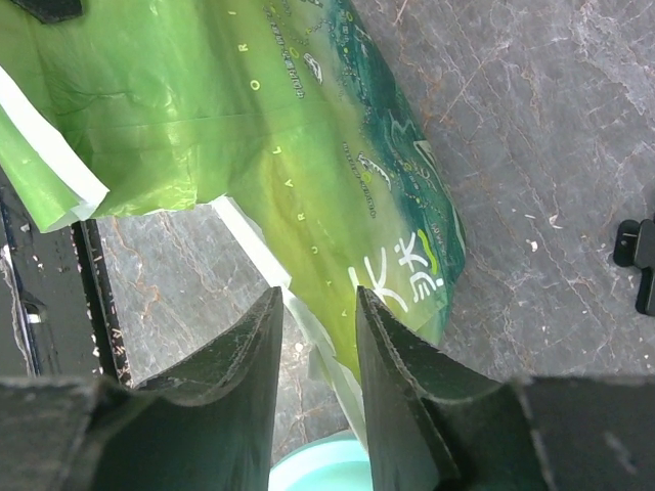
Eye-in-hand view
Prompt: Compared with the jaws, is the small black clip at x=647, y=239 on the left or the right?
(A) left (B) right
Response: B

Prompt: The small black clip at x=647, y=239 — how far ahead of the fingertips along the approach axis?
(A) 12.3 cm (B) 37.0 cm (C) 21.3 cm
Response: A

